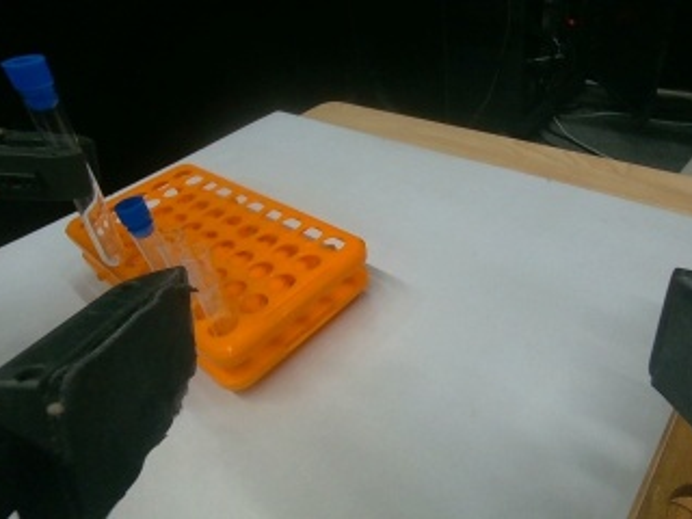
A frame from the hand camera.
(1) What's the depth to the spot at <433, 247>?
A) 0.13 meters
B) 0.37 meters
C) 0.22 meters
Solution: B
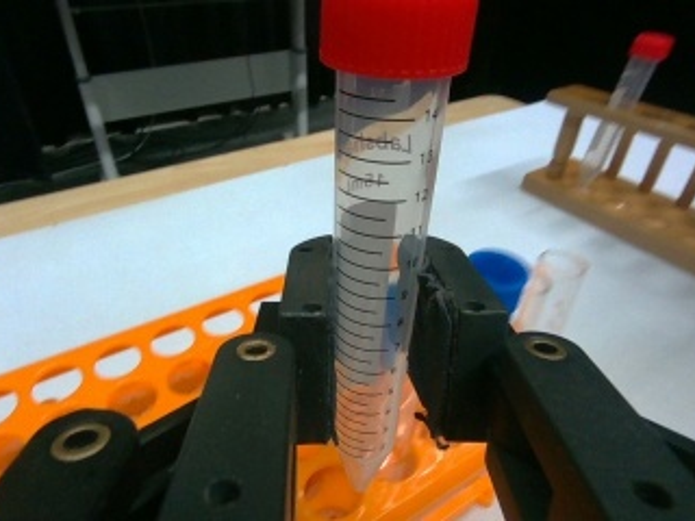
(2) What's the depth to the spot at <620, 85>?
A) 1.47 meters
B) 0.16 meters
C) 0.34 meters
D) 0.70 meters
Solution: C
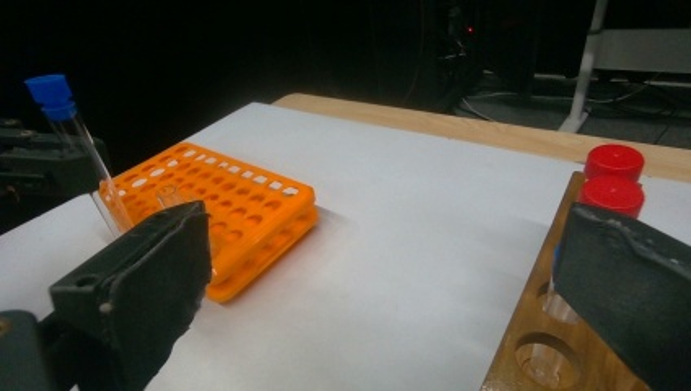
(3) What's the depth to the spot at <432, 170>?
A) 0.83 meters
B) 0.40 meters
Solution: B
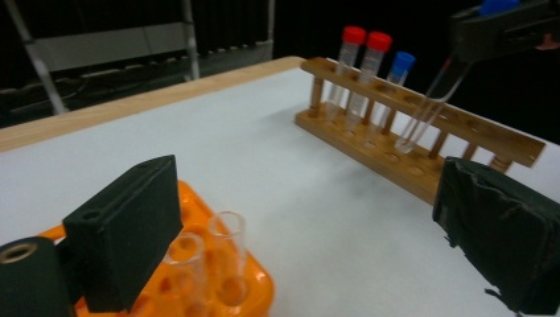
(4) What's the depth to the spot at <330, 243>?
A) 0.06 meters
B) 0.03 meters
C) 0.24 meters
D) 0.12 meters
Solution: C
